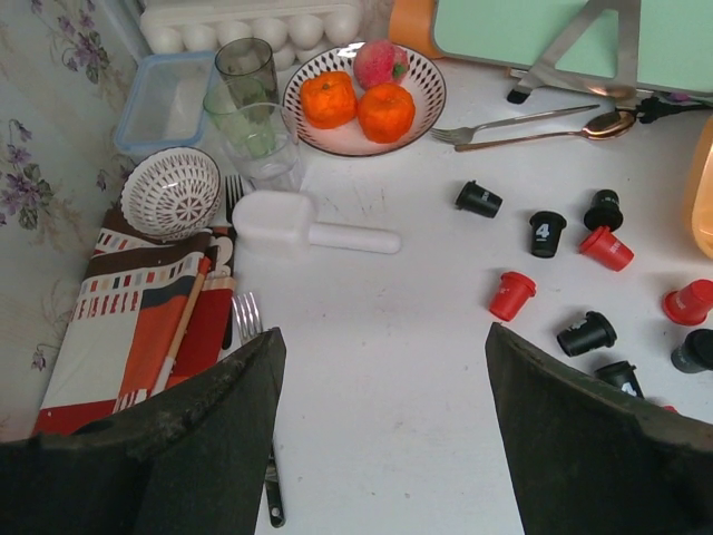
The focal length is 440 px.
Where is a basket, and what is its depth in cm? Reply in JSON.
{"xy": [172, 192], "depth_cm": 51.3}
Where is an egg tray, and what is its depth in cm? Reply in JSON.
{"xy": [298, 32], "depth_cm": 56.7}
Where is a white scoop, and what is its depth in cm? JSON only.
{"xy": [275, 223], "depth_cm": 46.2}
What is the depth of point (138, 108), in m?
0.536
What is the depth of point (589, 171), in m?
0.505
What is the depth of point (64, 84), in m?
0.491
